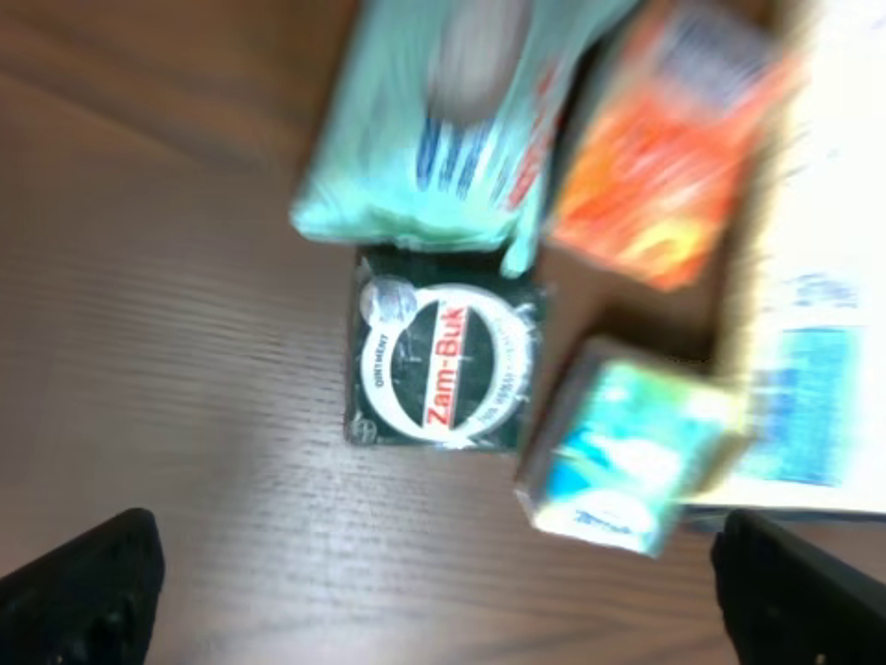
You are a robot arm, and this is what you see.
Query: Using the camera on my hand, how far up or down is the small orange packet near (689, 82) from where I point? Answer in a sentence.
Result: Move 62 mm up.
Query: Could you work out how far sideways the hand must move to line up with the small orange packet near (689, 82)? Tell me briefly.
Result: Looks like 74 mm right.
Query: How much does the wrist need to advance for the fingertips to be even with the small orange packet near (689, 82)? Answer in a sentence.
Result: It's 114 mm.
